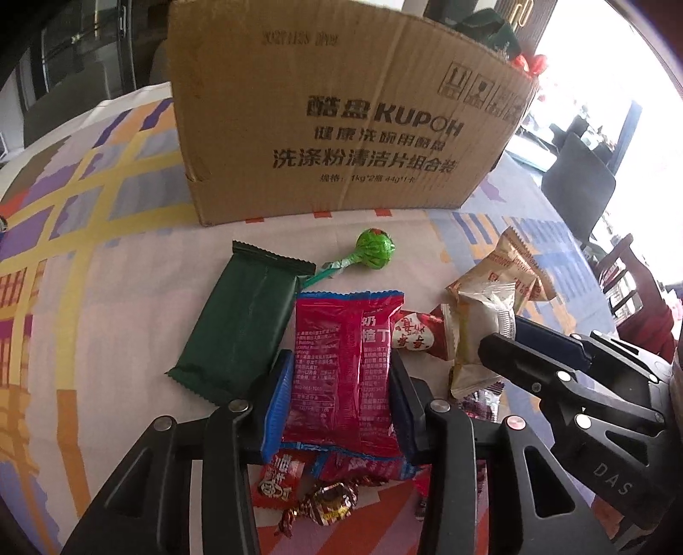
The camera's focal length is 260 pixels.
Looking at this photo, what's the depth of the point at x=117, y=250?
14.1 cm

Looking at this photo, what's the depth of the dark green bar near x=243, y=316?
12.9 cm

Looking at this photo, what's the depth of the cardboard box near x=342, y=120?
11.8 cm

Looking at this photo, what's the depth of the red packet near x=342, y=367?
10.6 cm

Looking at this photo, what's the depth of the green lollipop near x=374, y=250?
15.7 cm

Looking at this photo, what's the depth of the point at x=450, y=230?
21.0 cm

